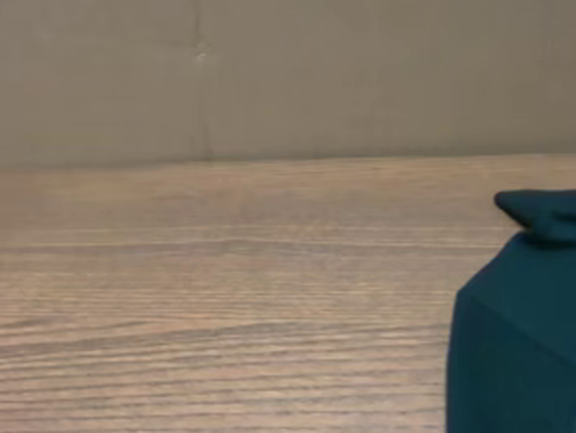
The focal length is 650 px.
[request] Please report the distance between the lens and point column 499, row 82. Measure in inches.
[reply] 23 inches
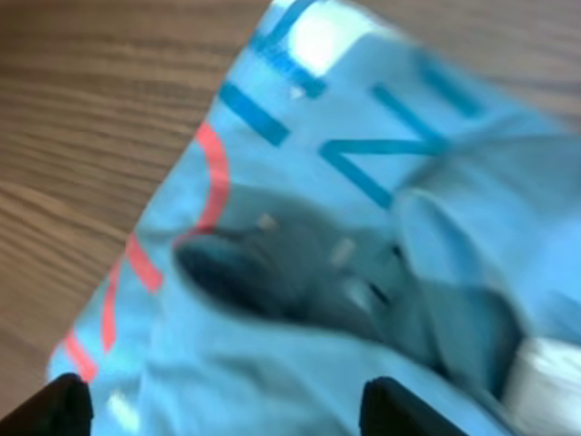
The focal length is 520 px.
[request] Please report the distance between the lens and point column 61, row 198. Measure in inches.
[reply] 9 inches
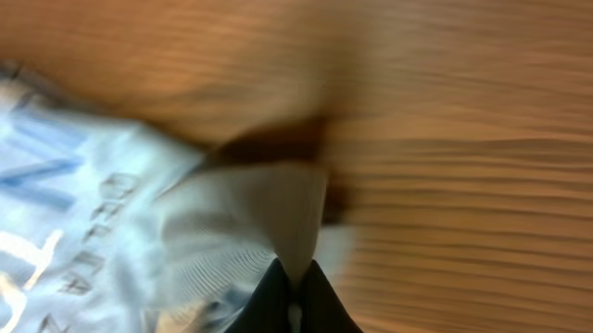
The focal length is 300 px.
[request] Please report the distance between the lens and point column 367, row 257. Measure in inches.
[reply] 6 inches
